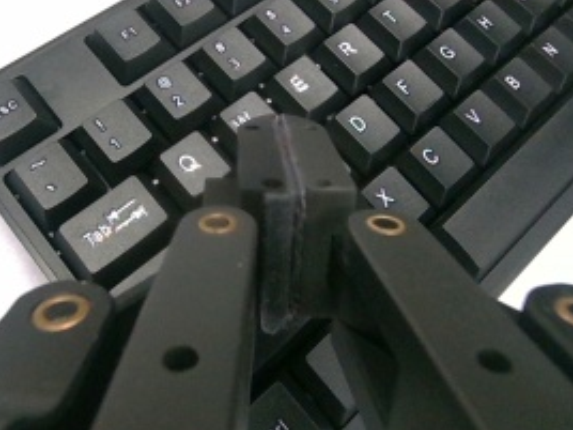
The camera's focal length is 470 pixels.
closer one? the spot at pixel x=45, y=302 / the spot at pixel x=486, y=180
The spot at pixel x=45, y=302 is the nearer one.
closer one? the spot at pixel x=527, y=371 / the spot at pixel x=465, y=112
The spot at pixel x=527, y=371 is the nearer one.
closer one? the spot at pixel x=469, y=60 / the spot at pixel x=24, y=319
The spot at pixel x=24, y=319 is the nearer one.
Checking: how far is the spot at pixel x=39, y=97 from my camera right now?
Depth: 0.113 m.
